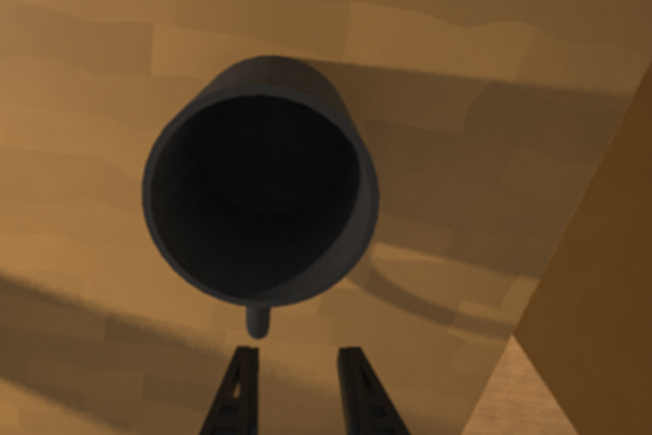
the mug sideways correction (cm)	left: 1.1
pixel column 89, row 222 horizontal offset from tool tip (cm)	left: 10.6
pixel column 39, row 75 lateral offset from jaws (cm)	left: 11.6
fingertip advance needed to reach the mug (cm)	13.0
